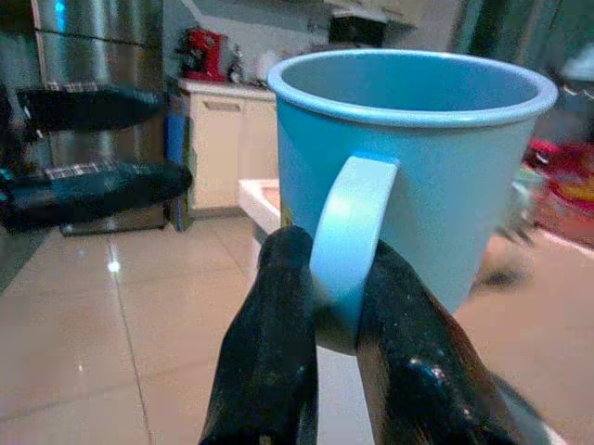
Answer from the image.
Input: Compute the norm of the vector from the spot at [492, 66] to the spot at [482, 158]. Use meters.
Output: 0.060 meters
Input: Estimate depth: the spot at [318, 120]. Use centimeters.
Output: 9.6 centimeters
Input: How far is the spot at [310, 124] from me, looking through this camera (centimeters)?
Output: 9.9 centimeters
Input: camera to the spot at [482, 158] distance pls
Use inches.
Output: 3.8 inches
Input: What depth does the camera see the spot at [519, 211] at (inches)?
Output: 18.2 inches
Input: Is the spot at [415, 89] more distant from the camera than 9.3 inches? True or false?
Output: false
